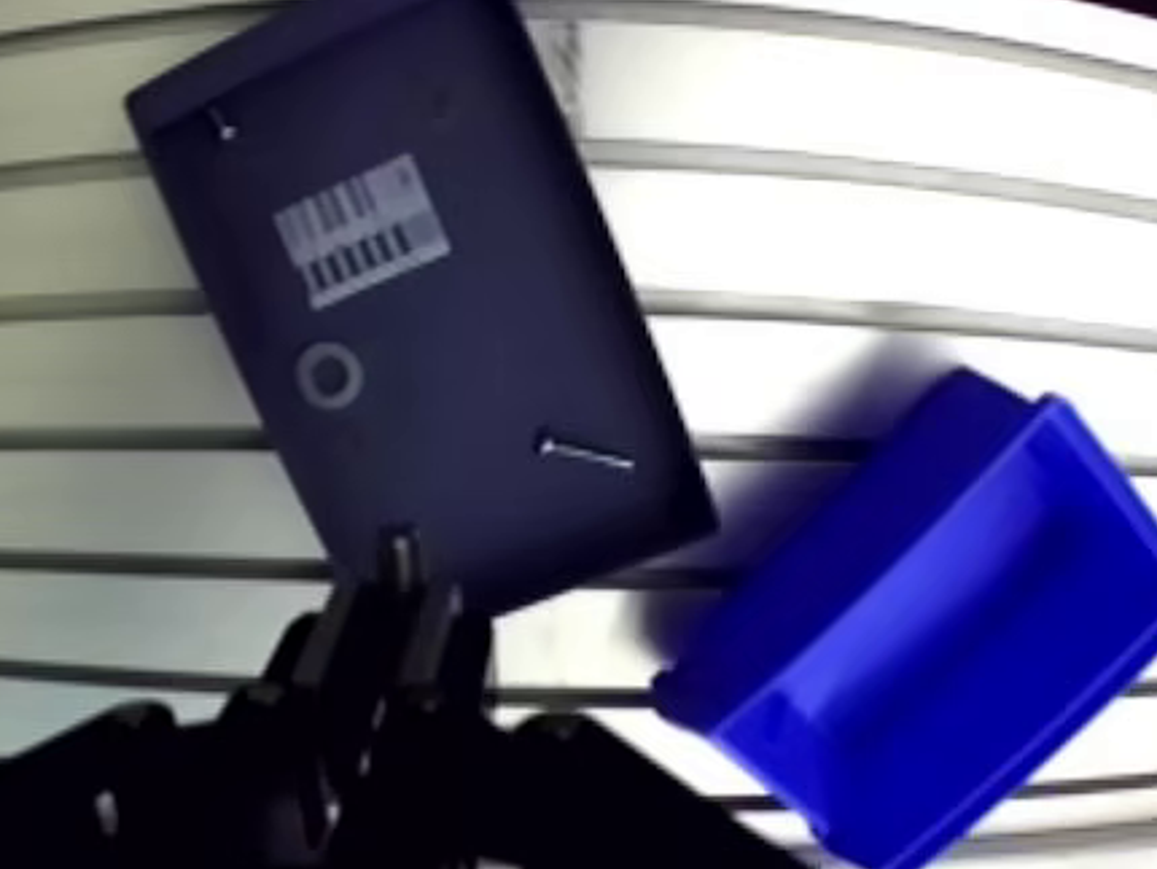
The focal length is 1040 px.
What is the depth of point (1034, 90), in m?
0.317
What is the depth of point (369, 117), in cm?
31.2
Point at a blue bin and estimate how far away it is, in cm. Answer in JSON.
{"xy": [978, 590], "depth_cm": 38.0}
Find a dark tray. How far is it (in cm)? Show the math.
Pixel: (356, 141)
Endpoints: (246, 377), (603, 225)
Span in pixels = √((603 - 246)² + (377 - 225)²) = 388 px
Physical span ≈ 12.7 cm
Depth = focal length · physical span / span in pixels = 1040 · 12.7 / 388 = 34.0 cm
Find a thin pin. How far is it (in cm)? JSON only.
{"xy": [550, 447], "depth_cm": 34.6}
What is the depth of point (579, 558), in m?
0.360
